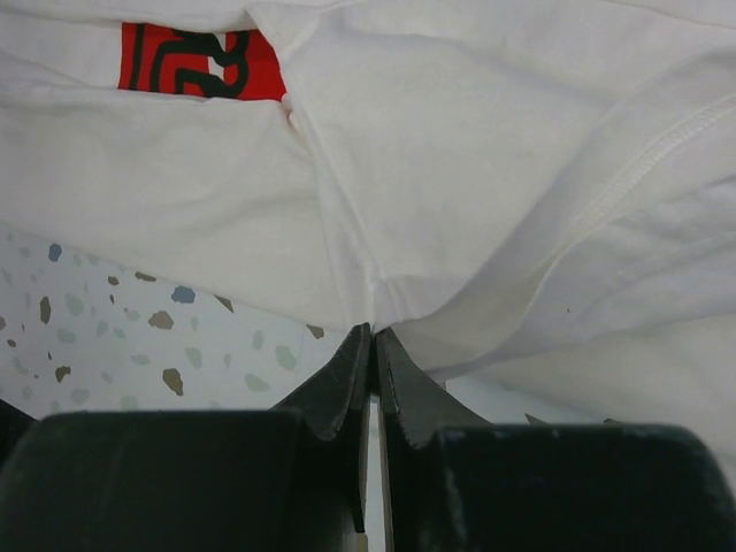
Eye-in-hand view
Can you tell how far the white cloth seen at (461, 138) is from the camera? Reply in plain English.

Estimated at 18.0 centimetres.

Is the gap between the camera and the spot at (567, 55) smaller than 40 centimetres? (Y/N)

Y

Which has the lower depth value, the spot at (87, 322) or the spot at (682, 268)? Reply in plain English.

Looks like the spot at (682, 268).

which one is more distant the spot at (36, 250) or the spot at (392, 378)
Reply in plain English.

The spot at (36, 250) is more distant.

